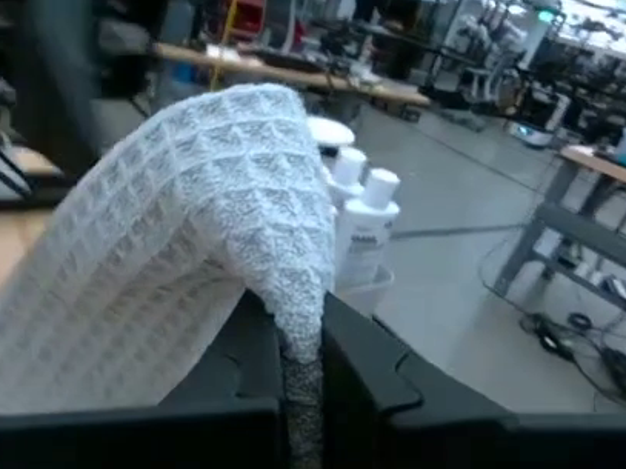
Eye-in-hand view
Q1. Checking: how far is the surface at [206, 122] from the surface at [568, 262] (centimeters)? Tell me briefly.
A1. 313 cm

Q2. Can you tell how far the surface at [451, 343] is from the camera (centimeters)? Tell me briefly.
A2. 223 cm from the camera.

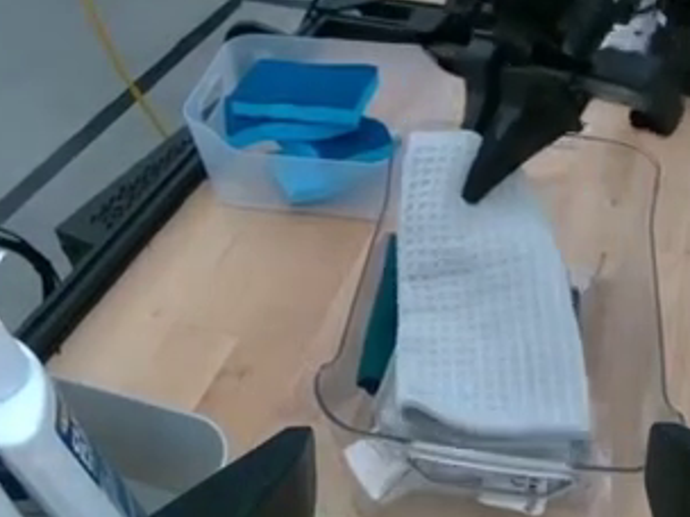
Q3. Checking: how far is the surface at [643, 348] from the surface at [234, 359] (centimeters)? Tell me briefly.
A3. 27 cm

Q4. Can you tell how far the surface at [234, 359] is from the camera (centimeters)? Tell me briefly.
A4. 49 cm from the camera.

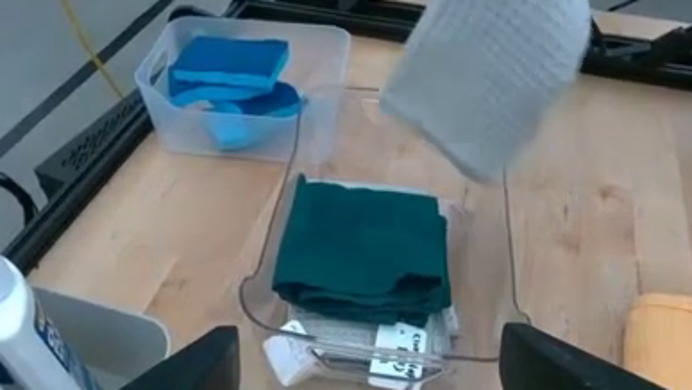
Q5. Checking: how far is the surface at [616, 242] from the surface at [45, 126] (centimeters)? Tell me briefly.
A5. 198 cm

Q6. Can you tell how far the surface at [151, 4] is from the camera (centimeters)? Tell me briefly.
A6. 270 cm from the camera.

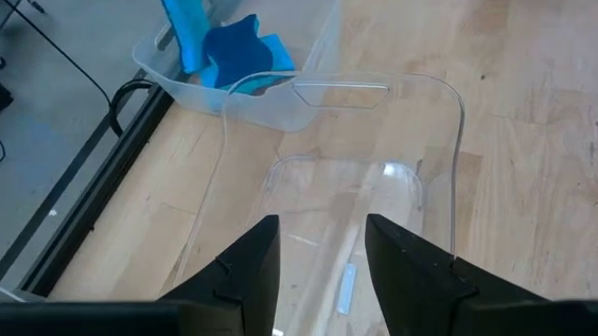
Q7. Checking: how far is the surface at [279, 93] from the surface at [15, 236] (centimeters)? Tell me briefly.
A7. 166 cm

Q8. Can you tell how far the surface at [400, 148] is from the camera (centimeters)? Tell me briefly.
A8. 33 cm from the camera.

